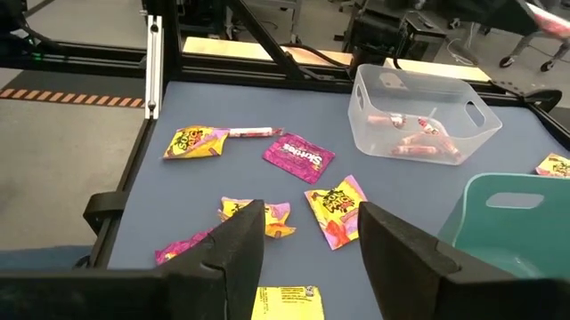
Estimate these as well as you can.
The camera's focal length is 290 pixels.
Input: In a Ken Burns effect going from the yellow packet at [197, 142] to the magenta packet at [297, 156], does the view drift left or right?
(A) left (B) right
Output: B
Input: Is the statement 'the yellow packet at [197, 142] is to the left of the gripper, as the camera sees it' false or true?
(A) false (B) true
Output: B
